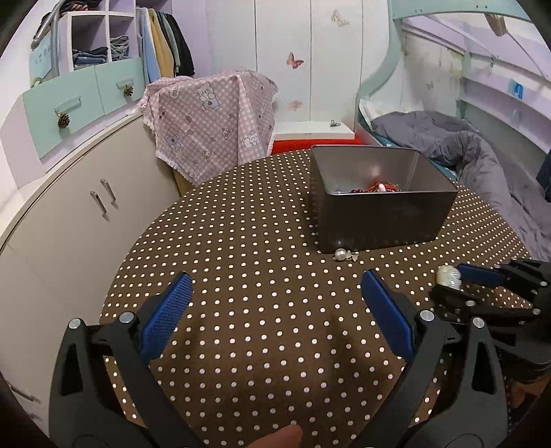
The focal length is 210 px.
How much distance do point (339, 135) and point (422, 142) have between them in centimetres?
56.6

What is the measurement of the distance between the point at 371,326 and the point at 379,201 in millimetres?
98

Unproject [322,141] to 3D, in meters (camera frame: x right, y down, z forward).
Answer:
(0.303, -0.479, 1.345)

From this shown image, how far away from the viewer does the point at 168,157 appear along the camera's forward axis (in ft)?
3.032

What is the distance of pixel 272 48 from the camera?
118.0 cm

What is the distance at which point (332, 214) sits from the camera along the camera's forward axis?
0.534 ft

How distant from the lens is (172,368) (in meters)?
0.110

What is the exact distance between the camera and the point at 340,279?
17.0 cm

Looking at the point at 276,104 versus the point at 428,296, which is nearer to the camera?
the point at 428,296

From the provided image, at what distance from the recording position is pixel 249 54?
1203 millimetres

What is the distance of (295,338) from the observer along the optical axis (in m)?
0.133

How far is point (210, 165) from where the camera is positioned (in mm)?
967

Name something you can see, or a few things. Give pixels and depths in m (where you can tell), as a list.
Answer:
- beige cabinet (68, 214)
- box (379, 220): 0.167 m
- pendant (447, 275): 0.144 m
- pearl earring (343, 254): 0.181 m
- round table (240, 242): 0.210 m

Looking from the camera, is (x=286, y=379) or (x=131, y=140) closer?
(x=286, y=379)

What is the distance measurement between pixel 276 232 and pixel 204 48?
60.65 inches

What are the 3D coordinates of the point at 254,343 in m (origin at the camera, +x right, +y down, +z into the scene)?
(-0.016, 0.093, 0.131)

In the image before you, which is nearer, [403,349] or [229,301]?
[403,349]

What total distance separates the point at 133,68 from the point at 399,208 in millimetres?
1185
